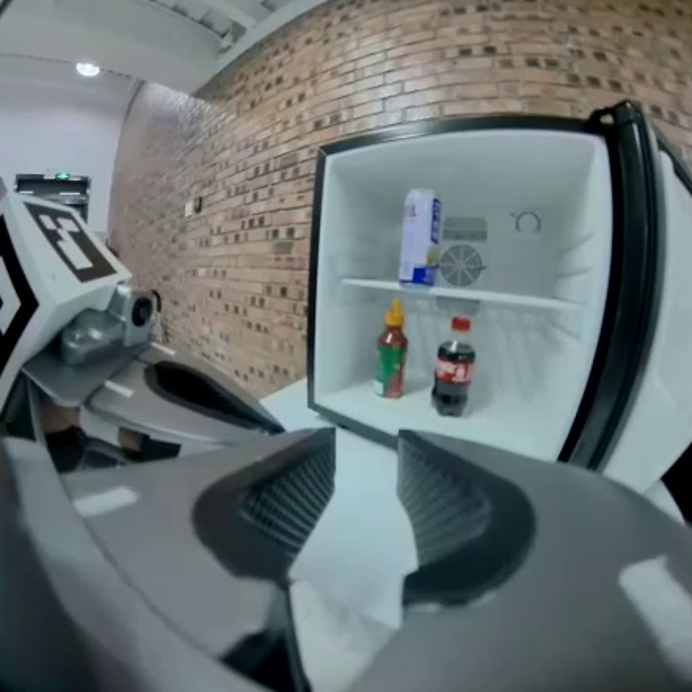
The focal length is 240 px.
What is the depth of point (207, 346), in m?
1.390
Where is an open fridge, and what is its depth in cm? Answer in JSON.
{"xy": [549, 207], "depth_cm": 34.3}
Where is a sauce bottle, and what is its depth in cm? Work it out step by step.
Pixel: (393, 350)
Edges: (393, 302), (393, 397)
Size in pixels = 397 - 302 = 95 px
Real size ≈ 17.2 cm
Depth = focal length * real size / size in pixels = 240 * 17.2 / 95 = 43.5 cm
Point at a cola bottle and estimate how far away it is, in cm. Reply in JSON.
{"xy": [454, 367], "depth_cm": 33.8}
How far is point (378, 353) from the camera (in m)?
0.418
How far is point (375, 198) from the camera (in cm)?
45.7
